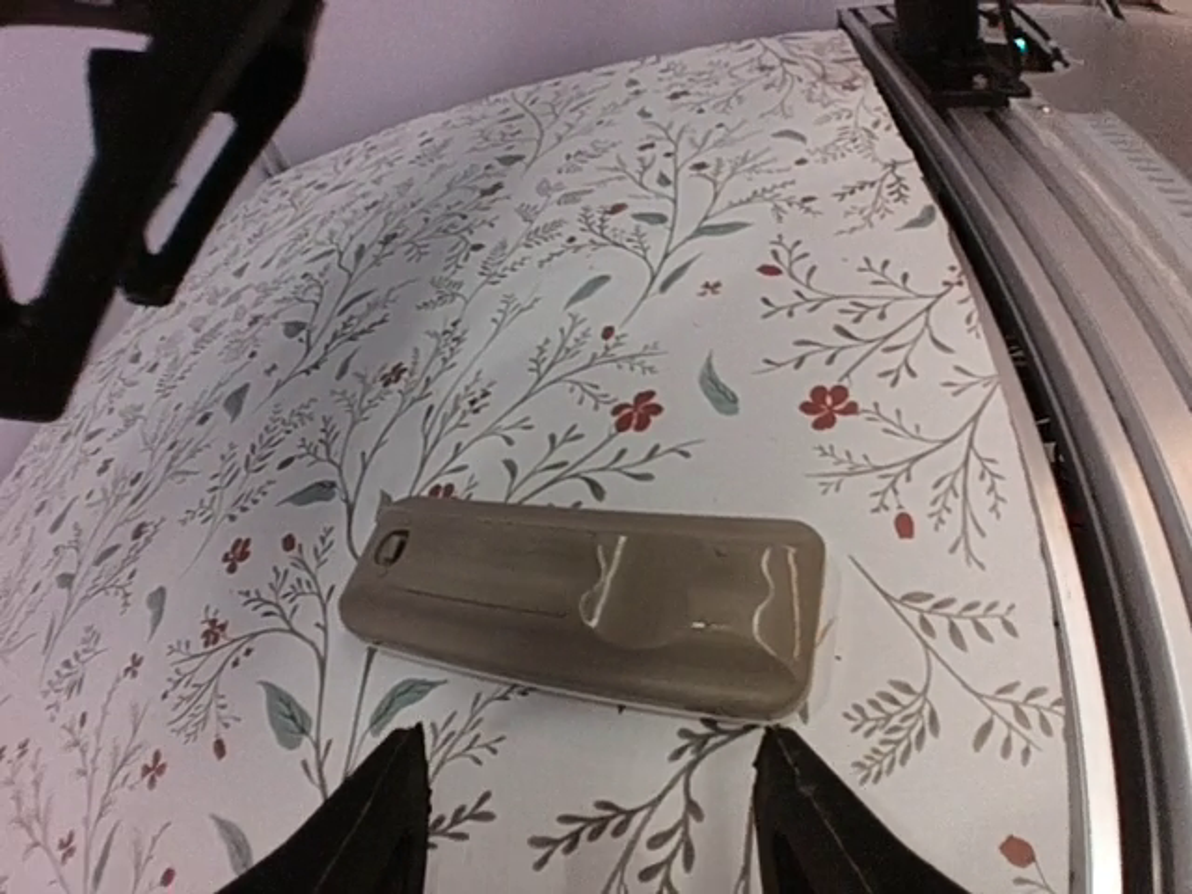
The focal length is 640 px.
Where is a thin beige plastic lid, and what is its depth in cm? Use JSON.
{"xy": [673, 613], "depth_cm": 13.5}
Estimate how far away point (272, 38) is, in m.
0.11
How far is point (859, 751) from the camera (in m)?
0.12
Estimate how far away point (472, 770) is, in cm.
14.4
